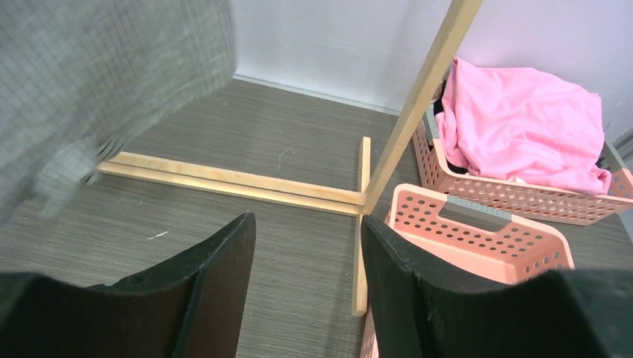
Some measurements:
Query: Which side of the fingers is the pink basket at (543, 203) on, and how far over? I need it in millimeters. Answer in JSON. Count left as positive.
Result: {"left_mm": -329}
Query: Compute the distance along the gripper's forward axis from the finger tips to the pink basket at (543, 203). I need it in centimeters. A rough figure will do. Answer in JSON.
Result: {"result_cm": 18}
